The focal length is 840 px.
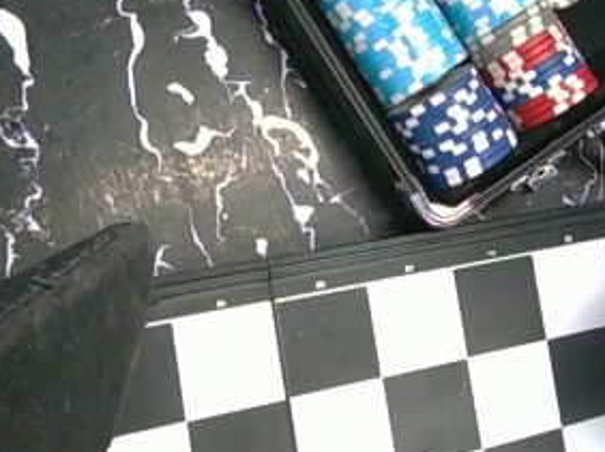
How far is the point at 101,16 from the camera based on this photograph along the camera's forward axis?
0.33 meters

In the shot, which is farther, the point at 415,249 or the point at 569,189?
the point at 569,189

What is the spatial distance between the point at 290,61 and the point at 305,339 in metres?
0.11

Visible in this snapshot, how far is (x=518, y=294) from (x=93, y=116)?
0.18 metres

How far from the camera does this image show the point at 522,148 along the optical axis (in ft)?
1.04

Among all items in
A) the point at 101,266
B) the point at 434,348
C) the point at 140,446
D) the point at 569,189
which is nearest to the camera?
the point at 101,266

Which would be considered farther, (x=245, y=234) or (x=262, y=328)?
(x=245, y=234)

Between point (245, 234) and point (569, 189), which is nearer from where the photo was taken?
point (245, 234)

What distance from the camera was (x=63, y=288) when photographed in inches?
4.68

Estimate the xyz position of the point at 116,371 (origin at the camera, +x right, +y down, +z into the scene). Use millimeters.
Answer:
(-29, 23, 141)

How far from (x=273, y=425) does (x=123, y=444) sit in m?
0.05

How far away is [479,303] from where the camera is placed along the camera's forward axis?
1.089 feet

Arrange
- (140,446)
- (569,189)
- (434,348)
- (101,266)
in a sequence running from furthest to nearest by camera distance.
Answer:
(569,189) → (434,348) → (140,446) → (101,266)

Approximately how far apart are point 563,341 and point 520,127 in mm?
89

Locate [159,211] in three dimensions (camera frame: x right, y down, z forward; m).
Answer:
(-0.054, -0.006, 0.331)

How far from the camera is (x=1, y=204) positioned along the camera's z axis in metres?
0.32

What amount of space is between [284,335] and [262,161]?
70 mm

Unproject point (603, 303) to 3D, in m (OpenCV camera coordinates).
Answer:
(0.126, 0.033, 0.343)

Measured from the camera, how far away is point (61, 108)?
326 millimetres

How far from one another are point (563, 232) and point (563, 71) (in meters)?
0.07

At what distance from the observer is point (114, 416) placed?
141 mm

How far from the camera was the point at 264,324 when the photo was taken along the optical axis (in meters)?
0.32

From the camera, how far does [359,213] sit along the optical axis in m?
0.35
